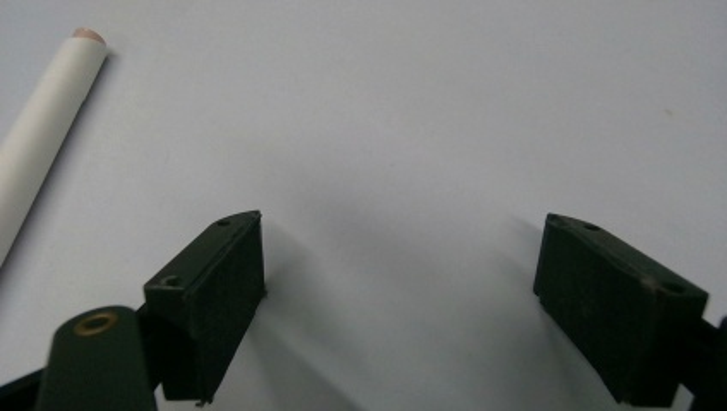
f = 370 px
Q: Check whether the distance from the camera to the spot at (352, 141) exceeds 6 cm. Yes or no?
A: yes
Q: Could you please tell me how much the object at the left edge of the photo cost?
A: I'm sorry, but the photo doesn't show what it cost, so I can't tell.
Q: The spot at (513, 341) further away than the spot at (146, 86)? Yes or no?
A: no
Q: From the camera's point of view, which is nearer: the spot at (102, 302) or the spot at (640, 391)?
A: spot at (640, 391)
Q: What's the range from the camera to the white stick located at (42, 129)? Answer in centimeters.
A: 11.9
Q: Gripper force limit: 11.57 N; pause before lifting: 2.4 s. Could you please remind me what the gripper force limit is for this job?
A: 11.57 N
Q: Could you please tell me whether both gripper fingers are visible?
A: Yes, both gripper fingers are visible.
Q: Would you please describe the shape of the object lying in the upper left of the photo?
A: It is long, straight and cylindrical, like a rod.
